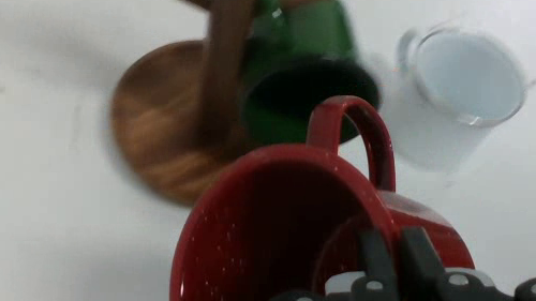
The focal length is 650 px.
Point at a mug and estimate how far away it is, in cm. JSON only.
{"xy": [301, 63], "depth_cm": 36.8}
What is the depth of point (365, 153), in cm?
51.2
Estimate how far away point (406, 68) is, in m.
0.466
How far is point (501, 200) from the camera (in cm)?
52.3
